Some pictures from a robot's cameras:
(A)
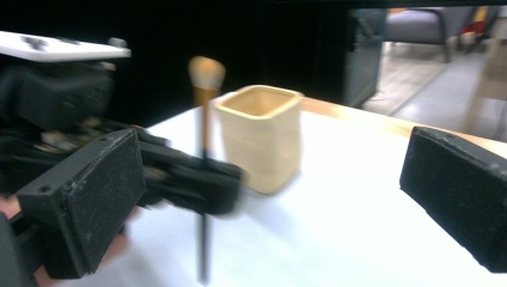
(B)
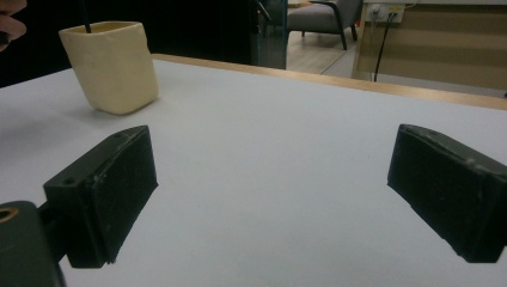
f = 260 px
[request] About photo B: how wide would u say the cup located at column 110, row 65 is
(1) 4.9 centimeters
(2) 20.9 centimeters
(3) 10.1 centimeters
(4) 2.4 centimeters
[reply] 3
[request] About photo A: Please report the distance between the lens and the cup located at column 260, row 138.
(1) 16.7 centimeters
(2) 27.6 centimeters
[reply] 2
